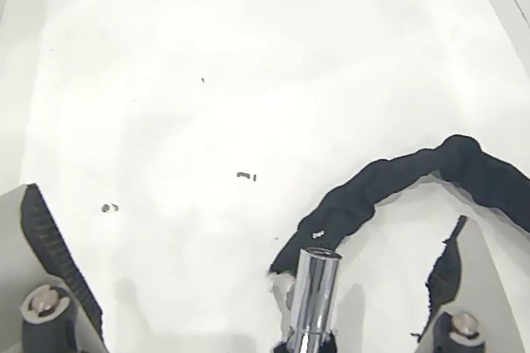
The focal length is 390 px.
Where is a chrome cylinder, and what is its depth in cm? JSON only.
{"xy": [317, 264], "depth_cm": 16.0}
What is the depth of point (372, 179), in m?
0.21
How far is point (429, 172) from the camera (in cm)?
21.4
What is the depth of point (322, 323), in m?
0.16
